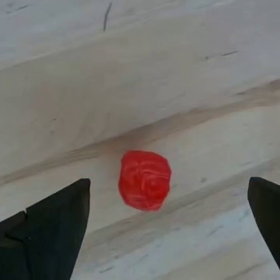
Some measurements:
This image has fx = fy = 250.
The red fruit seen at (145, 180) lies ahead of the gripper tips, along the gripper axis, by 0.005 metres.
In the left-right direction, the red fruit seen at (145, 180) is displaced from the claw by 0.010 metres left.
